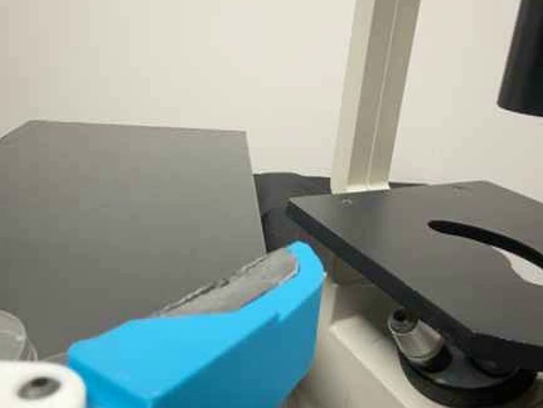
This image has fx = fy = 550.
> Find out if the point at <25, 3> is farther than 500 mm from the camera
yes
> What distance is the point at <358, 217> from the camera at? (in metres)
0.322 m
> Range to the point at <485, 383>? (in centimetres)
28.9 cm
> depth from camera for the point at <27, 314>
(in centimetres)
24.7 cm
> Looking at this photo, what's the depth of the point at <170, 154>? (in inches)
19.2 in
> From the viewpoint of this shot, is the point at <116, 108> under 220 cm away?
yes
